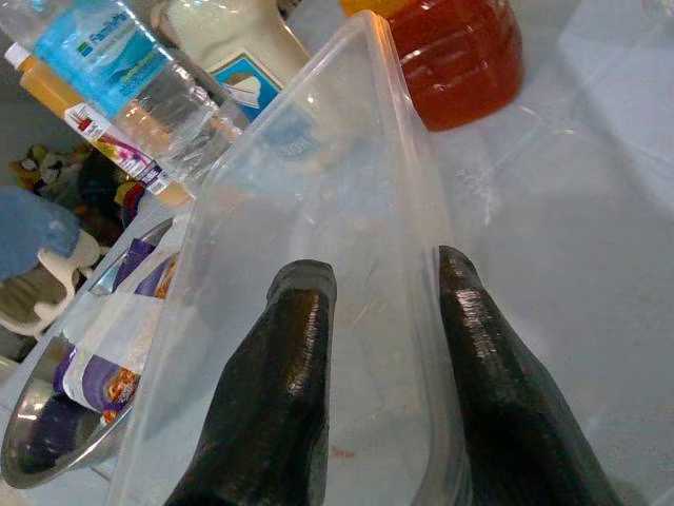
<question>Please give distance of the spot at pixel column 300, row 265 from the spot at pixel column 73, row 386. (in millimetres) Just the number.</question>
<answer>249</answer>
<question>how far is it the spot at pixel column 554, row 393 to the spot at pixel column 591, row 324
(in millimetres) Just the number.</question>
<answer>76</answer>
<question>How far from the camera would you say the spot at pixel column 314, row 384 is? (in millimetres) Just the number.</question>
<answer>62</answer>
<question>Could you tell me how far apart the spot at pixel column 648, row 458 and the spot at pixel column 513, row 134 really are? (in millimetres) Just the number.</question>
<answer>139</answer>
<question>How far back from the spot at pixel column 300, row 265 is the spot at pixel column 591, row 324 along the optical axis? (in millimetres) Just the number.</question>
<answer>37</answer>
